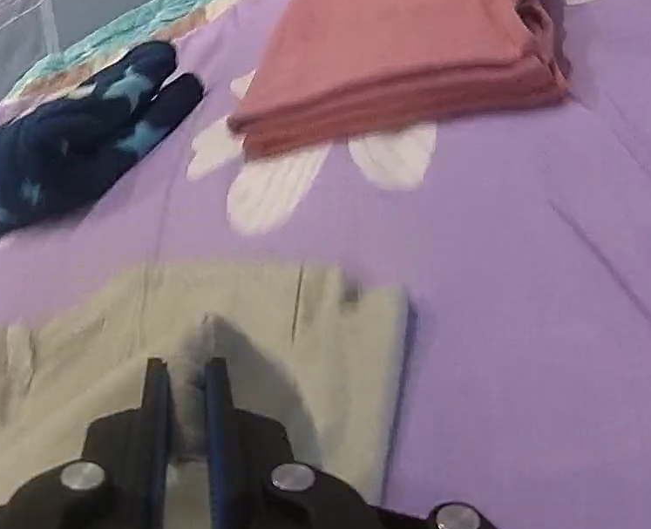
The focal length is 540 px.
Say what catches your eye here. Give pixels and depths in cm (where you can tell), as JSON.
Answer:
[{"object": "purple flowered cover", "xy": [618, 293], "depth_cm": 17.7}, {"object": "pale beige cloth garment", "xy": [96, 363]}]

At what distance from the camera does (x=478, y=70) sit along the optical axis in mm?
261

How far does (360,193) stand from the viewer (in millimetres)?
266

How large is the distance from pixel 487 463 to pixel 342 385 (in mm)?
63

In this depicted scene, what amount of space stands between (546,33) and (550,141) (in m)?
0.082

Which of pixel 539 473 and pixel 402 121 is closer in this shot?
pixel 539 473

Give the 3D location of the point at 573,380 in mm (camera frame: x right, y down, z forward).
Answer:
(87, 39, 167)

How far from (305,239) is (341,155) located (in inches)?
2.27

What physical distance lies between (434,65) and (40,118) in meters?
0.302

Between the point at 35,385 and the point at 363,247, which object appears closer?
the point at 363,247

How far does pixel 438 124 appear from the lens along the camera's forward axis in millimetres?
276

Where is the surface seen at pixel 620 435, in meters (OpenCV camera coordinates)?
(0.099, 0.054, 0.149)

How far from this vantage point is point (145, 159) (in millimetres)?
414

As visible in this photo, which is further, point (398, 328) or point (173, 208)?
point (173, 208)

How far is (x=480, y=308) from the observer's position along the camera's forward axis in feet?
0.659

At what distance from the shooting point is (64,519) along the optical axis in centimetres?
6.2

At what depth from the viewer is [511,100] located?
0.854 feet

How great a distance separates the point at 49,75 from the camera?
30.20 inches
